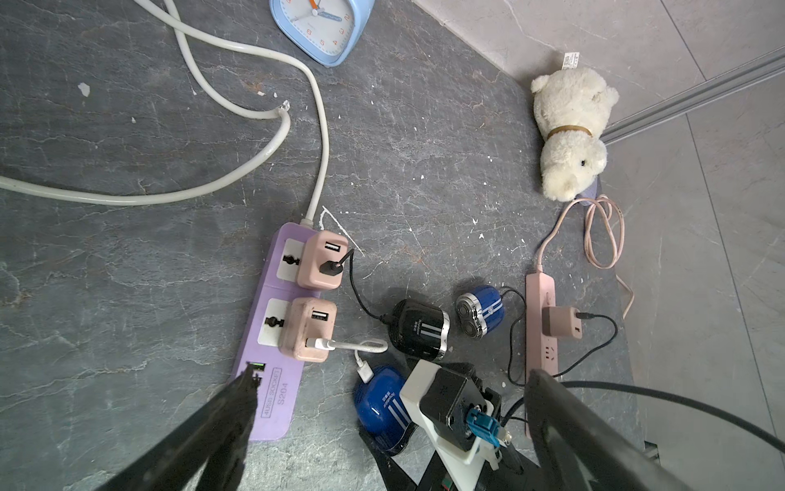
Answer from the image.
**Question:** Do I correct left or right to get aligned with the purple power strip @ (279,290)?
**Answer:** left

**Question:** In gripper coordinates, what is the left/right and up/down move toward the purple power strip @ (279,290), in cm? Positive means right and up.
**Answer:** -9.3, -5.4

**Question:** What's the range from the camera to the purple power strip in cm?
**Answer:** 22.8

